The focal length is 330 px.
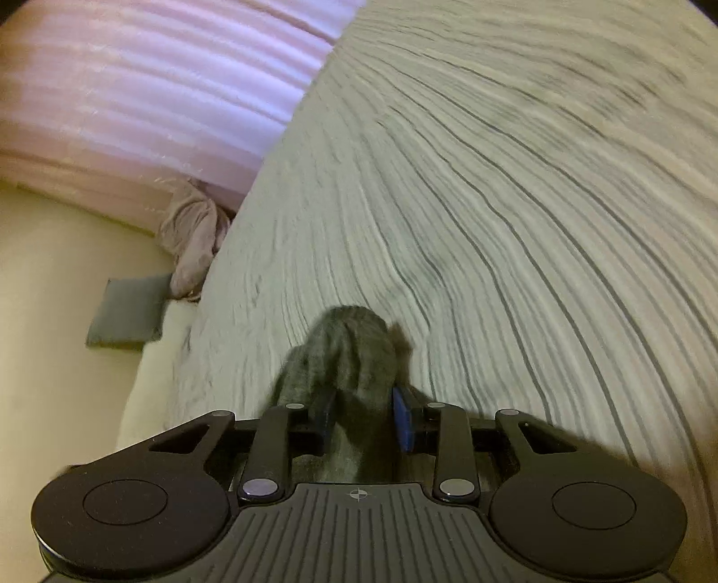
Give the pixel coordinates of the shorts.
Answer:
(346, 359)

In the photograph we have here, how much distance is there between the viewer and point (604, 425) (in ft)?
0.296

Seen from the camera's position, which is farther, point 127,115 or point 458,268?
point 127,115

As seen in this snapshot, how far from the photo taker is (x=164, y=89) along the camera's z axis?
1.161m

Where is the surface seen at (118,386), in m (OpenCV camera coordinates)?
(-1.056, 0.371, 1.218)

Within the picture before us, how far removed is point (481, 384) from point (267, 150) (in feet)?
5.403

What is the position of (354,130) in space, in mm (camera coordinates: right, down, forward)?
(5, -236, 407)

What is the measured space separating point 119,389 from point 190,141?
4.083ft

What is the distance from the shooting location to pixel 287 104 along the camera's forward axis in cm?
134.6

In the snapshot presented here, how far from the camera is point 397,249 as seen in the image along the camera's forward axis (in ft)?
0.800

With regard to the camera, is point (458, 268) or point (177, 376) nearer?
point (458, 268)

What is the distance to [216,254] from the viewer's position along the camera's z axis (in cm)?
142.5

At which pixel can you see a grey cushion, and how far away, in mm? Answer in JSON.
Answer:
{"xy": [128, 312], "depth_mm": 1327}

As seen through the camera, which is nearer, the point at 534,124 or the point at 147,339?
the point at 534,124

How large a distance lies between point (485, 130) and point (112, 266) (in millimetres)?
1923

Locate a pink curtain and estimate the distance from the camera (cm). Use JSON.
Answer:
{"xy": [157, 90], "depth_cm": 115.2}

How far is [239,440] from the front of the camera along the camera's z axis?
0.263 ft

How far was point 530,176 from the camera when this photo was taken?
0.150m

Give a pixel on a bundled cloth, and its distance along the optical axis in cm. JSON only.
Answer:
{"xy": [193, 242], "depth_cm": 149.6}

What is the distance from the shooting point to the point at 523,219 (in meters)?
0.150
